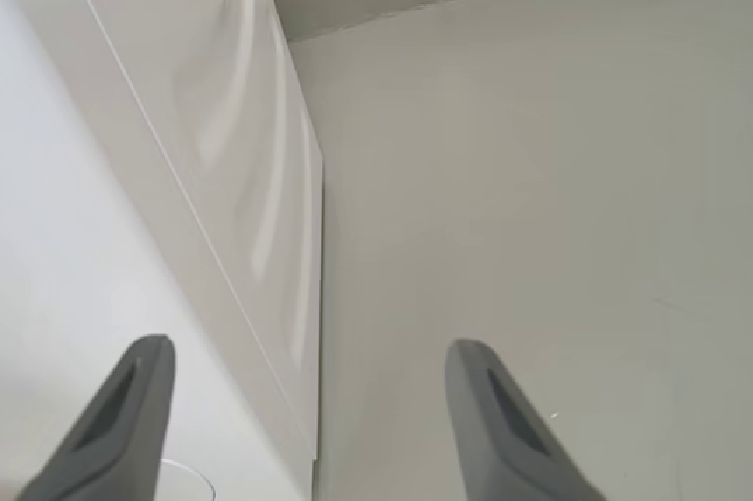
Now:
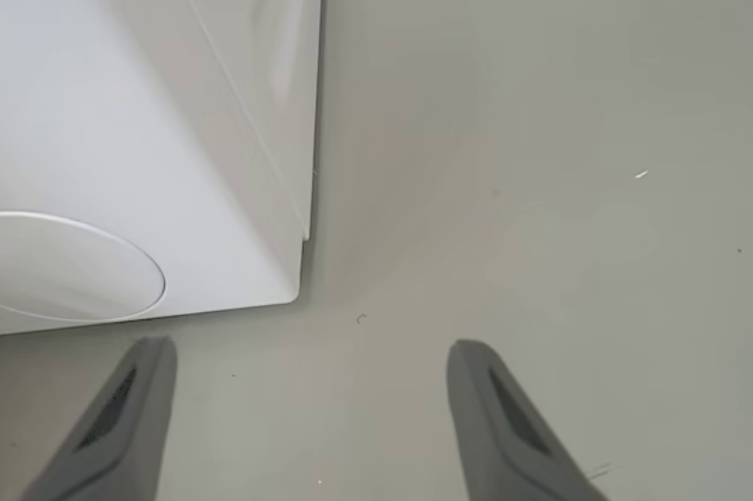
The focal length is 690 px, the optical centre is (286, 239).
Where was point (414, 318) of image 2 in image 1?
out of view
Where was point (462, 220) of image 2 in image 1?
[429, 446]
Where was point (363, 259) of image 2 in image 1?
[356, 475]
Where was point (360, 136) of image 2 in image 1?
[352, 376]
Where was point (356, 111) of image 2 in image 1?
[348, 355]
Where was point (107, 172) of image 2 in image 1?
[189, 427]
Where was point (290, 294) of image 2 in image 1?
out of view
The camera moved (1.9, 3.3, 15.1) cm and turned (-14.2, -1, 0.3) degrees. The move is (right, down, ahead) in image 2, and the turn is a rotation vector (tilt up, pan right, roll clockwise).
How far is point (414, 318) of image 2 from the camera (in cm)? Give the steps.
In image 1: out of view, so can't triangulate
Depth ≈ 35.1 cm
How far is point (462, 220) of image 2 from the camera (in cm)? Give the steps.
In image 1: (429, 446)
Lens distortion: small
Without the rotation = (429, 446) rotated by (14.2, 1, -0.3) degrees = (436, 269)
Disparity in y = 269 − 220 = 49 px
Pixels from centre = 269 − 239 = 30 px
Depth = (focal length × move down − pixels from centre × move ahead) ÷ disparity = (690 × 3.3 − 30 × 15.1) ÷ 49 = (2277 − 453) ÷ 49 = 1824 ÷ 49 = 37.2 cm
